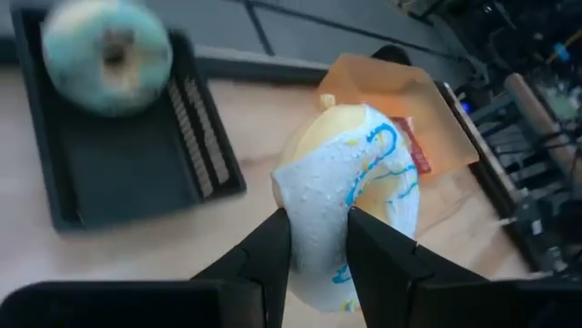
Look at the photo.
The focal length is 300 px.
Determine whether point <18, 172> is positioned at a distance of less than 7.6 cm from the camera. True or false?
False.

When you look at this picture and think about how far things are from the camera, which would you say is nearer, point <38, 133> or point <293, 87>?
Point <38, 133>.

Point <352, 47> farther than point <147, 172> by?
Approx. 249.2 cm.

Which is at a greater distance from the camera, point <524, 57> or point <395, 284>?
Point <524, 57>.

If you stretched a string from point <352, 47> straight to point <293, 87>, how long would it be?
Approx. 259.2 cm.

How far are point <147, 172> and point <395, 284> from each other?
Approx. 21.5 cm.

